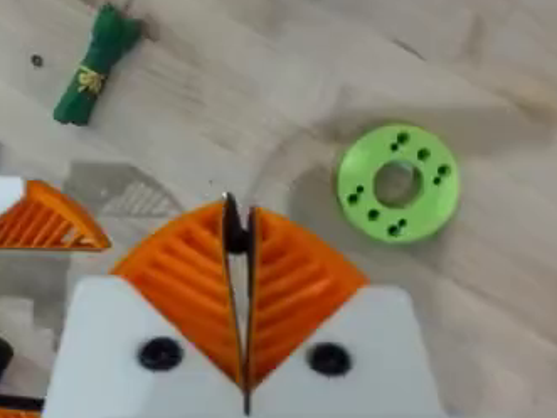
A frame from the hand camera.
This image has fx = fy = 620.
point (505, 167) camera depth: 48.1 cm.
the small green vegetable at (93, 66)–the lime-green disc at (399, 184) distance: 25.7 cm.
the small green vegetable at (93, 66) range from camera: 47.2 cm.
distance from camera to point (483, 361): 49.8 cm.
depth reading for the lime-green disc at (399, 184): 48.6 cm.
